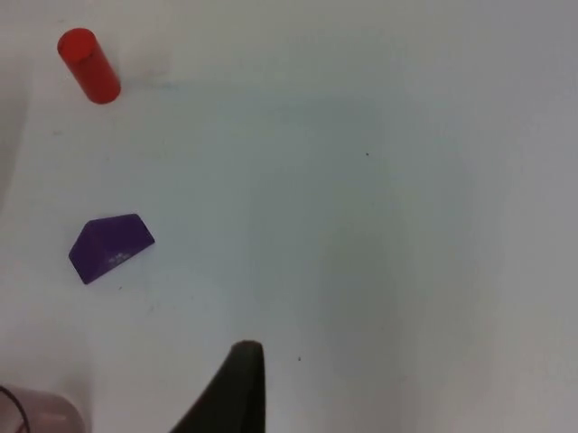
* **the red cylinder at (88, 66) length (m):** 0.063
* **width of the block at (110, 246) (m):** 0.037
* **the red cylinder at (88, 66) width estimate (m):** 0.028
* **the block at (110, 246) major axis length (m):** 0.059
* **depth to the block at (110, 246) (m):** 0.390
